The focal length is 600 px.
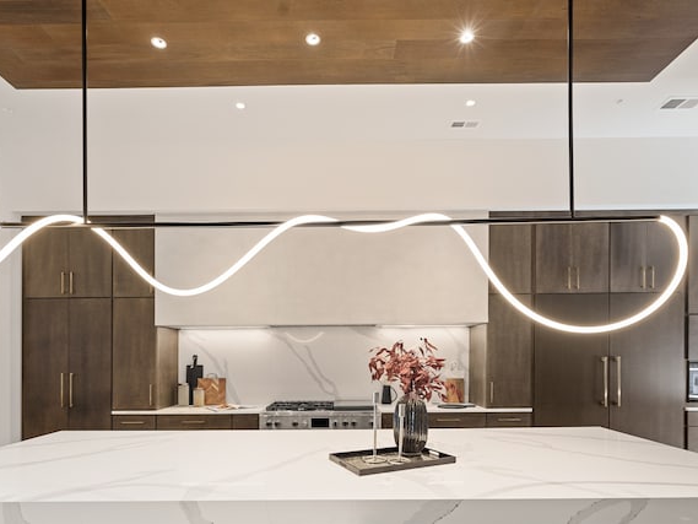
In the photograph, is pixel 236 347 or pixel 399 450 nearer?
pixel 399 450

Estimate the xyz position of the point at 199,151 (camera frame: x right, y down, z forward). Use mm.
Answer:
(-1146, -846, 4553)

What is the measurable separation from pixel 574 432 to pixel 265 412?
229cm

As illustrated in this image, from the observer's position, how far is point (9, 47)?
2498 mm

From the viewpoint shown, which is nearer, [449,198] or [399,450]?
[399,450]

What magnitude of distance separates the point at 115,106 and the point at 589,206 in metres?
3.45

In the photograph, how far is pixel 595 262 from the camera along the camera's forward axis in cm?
451

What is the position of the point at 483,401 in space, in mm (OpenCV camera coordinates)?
(1031, 1068, 4552)

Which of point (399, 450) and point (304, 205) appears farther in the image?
point (304, 205)

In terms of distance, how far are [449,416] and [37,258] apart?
3.34m

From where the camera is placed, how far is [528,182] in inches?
179

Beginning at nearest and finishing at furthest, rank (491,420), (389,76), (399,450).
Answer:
1. (399,450)
2. (389,76)
3. (491,420)

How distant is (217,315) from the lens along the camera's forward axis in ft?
14.8

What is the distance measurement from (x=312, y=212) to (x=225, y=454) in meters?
2.47

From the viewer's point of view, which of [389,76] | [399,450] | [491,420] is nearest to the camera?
[399,450]

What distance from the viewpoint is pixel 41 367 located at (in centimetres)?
449

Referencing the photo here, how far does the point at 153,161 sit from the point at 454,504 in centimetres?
366

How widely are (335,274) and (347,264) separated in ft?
0.40

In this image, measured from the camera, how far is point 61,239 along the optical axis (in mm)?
4536

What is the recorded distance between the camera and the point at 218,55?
105 inches

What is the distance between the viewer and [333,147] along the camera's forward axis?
454 cm

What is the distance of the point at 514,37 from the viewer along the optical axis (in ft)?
8.30

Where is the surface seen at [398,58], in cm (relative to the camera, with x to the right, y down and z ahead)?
(22, -92, 269)
